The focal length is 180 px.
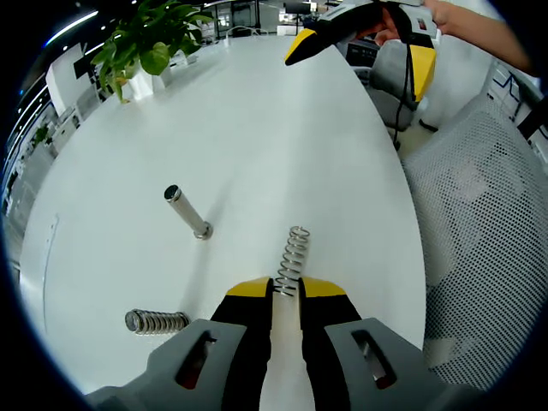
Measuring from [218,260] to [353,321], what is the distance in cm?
10.5

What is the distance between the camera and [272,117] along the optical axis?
23.4 cm

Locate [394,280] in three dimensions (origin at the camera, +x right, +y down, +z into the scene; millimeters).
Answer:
(95, 67, 118)

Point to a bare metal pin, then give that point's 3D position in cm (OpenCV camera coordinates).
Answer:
(184, 210), at (-6.2, 0.6, 10.6)

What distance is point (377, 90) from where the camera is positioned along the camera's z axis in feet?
3.58

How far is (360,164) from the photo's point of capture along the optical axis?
18.7cm

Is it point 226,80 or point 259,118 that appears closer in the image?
point 259,118

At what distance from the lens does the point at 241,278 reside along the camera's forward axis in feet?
0.40

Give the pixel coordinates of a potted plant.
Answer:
[145,47]

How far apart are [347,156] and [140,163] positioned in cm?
27.0

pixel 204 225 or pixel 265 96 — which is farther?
pixel 265 96

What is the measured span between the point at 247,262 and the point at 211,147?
14.3 centimetres

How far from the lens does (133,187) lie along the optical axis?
16.9 centimetres

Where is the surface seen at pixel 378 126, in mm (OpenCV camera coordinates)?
(151, -115, 236)

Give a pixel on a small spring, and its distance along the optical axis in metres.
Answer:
[293,249], 0.135 metres

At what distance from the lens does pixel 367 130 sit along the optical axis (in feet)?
0.74

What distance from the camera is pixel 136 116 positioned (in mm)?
280

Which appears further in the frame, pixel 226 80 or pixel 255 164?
pixel 226 80

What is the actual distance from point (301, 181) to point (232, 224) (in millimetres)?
76

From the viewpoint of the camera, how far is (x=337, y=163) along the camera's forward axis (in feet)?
0.61
